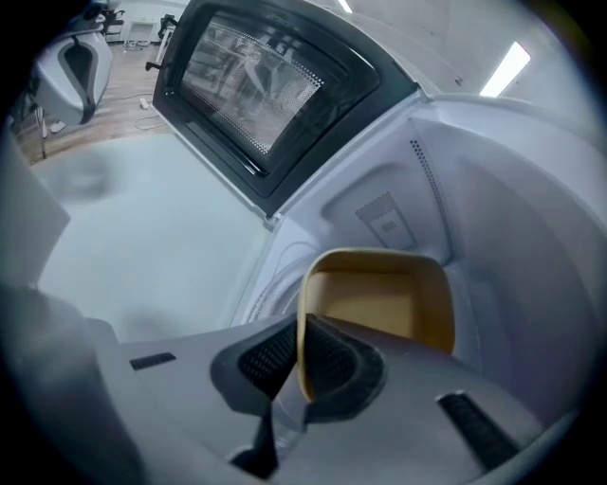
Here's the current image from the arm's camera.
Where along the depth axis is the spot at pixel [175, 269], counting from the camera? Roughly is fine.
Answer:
about 12 centimetres
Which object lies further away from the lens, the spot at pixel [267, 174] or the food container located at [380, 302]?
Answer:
the spot at pixel [267, 174]
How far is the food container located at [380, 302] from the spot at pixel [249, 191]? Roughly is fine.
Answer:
about 22 centimetres
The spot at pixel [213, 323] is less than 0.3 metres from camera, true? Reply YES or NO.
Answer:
YES
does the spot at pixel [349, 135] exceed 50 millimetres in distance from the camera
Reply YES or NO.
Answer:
YES
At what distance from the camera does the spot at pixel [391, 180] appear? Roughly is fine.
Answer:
about 14 centimetres
